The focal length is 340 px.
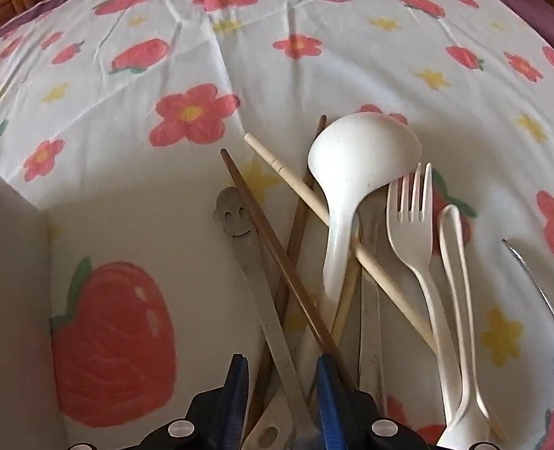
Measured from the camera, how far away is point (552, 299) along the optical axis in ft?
0.448

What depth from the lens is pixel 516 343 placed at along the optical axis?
12.7 centimetres

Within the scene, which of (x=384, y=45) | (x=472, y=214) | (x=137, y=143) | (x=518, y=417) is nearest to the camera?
(x=518, y=417)

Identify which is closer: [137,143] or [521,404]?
[521,404]

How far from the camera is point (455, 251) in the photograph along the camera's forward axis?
145 mm

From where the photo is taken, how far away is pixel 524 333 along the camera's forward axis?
0.424ft

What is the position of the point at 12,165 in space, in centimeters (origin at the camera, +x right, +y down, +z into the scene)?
(-19.2, -5.3, 19.1)

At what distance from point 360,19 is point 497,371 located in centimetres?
28.2

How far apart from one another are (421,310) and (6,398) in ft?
0.586

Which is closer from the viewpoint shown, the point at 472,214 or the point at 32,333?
the point at 32,333

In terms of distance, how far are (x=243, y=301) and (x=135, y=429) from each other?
7.5 centimetres

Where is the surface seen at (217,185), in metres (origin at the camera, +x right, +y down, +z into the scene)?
(-0.030, -0.020, 0.169)

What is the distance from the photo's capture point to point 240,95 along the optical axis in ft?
0.660

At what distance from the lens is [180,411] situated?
12.0cm

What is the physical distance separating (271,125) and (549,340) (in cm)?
19.4

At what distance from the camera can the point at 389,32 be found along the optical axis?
0.243m

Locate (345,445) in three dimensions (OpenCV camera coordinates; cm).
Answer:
(1.6, 5.1, 6.5)

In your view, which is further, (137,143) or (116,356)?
(137,143)

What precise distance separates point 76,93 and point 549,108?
38.9 centimetres

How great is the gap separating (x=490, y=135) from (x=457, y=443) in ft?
0.613

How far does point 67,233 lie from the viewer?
161 millimetres

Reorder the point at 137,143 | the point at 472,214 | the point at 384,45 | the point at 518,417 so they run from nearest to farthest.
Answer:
the point at 518,417 → the point at 472,214 → the point at 137,143 → the point at 384,45

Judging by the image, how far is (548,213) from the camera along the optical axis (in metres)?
0.162
